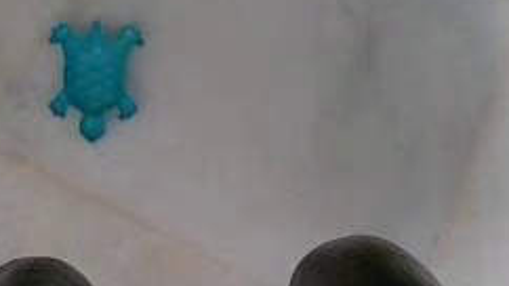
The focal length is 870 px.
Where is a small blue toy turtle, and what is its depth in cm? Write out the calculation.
Position in the image: (91, 76)
Opposite edges: (97, 24), (97, 139)
Span in pixels = 139 - 24 = 115 px
Real span ≈ 8.7 cm
Depth = focal length × real span / span in pixels = 870 × 8.7 / 115 = 65.8 cm
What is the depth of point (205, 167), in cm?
65.9
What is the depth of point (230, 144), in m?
0.659
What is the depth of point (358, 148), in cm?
65.8
